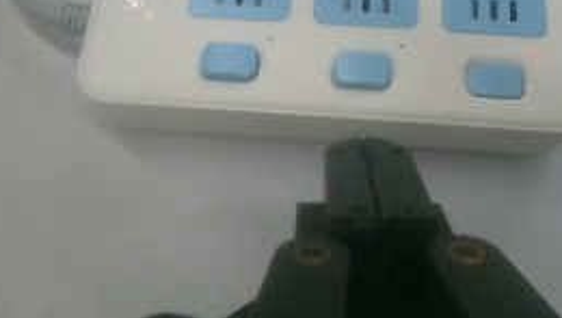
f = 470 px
Comparing how far the spot at pixel x=174, y=226 and the spot at pixel x=483, y=35 are from the camera, the nearer is the spot at pixel x=483, y=35.
From the viewpoint of this photo, the strip near x=336, y=31 is 148 mm away.
A straight line from the spot at pixel x=174, y=226 to the strip near x=336, y=31 would be 87 mm long.
The image puts the spot at pixel x=195, y=96 at a depth of 148 mm.
